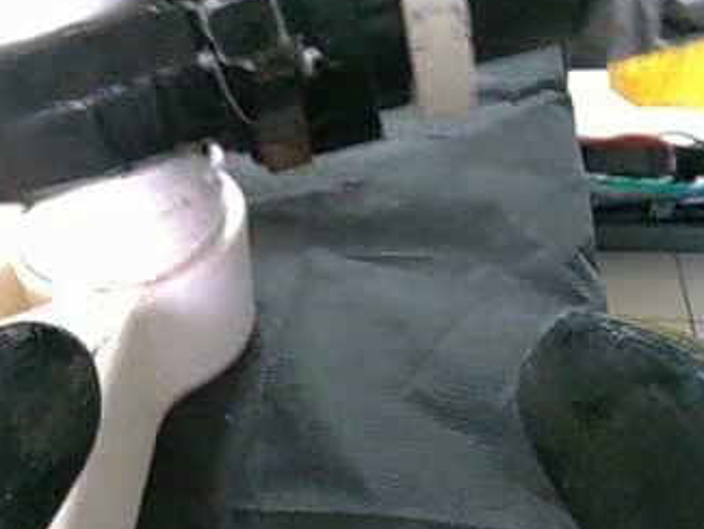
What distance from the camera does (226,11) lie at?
14.3 cm

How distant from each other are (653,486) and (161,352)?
0.146m

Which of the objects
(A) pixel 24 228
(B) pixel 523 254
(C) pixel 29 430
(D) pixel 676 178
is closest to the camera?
(C) pixel 29 430

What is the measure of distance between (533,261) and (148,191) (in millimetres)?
113

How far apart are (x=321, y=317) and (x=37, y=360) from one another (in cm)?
15.5

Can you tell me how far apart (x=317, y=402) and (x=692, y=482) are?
14.8 centimetres

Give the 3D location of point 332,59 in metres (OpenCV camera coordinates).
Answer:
(-0.003, -0.034, 0.150)

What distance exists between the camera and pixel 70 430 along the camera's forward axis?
0.086 meters

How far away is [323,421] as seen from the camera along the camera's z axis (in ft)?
0.691

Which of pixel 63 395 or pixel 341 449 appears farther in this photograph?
pixel 341 449

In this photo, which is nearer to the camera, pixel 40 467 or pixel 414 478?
pixel 40 467

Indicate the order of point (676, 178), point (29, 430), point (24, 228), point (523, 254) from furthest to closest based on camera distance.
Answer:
point (676, 178), point (523, 254), point (24, 228), point (29, 430)

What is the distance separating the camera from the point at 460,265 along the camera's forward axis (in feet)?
0.813

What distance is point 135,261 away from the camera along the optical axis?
0.189 meters

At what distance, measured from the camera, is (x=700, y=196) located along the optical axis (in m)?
0.991

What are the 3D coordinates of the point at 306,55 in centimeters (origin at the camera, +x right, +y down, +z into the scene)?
(-0.8, -3.4, 14.9)

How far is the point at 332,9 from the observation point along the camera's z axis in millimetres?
146

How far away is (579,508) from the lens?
90 mm

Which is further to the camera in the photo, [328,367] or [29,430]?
[328,367]

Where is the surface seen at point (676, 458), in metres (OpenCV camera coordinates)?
(0.026, 0.016, 0.074)

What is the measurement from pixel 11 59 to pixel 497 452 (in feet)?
0.422

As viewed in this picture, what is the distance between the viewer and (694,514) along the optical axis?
0.072 m

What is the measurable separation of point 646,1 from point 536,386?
0.074m
